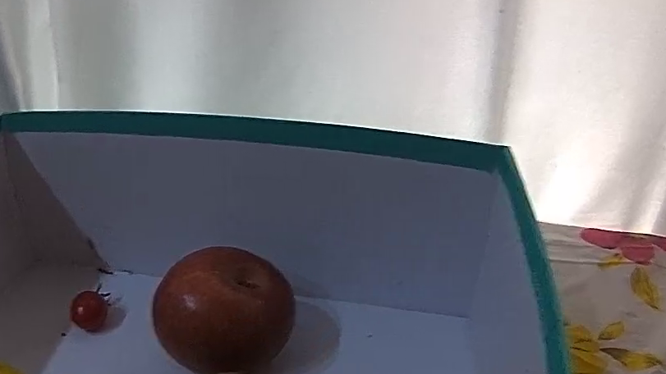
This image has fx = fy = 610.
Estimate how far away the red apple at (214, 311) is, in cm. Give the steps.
Real size ≈ 6.9 cm
Endpoints: (151, 311), (296, 311)
Apparent size = 296 - 151 = 145 px
Depth = focal length · real size / apparent size = 610 · 6.9 / 145 = 29.0 cm
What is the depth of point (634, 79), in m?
0.34
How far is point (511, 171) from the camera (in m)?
0.26
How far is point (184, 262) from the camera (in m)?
0.29
